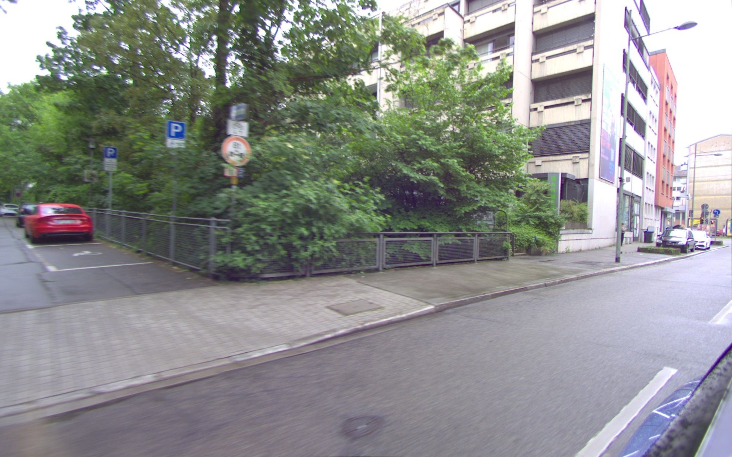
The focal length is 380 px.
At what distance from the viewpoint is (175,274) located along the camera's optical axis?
8367mm

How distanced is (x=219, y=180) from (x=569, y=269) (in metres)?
10.5

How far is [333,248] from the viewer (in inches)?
330

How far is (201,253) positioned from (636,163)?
34.3 metres

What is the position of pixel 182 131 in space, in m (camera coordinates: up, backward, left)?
(2.25, -9.53, 4.49)

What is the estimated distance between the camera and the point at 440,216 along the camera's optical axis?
46.2 ft

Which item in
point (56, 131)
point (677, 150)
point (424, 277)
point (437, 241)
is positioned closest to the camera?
point (424, 277)

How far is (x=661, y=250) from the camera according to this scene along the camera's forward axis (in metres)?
21.9

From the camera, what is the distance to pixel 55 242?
14.1 m

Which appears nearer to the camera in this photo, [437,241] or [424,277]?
[424,277]

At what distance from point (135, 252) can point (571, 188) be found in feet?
72.6

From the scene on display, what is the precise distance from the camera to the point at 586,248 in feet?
69.2

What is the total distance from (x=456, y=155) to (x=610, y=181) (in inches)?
628

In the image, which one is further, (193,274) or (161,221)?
(161,221)

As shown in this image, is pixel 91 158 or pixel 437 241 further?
pixel 91 158

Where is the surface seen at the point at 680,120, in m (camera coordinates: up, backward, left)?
(12.38, -46.81, -39.49)

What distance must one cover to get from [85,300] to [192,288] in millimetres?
1588

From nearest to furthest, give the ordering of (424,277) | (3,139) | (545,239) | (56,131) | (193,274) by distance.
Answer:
(193,274) < (424,277) < (545,239) < (56,131) < (3,139)

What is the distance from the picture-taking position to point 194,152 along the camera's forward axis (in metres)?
10.0

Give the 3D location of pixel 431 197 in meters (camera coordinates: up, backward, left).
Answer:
(0.95, -13.86, -2.59)

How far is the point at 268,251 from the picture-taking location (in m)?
7.77

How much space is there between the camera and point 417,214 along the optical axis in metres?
14.0

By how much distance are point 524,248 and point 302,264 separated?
39.4ft
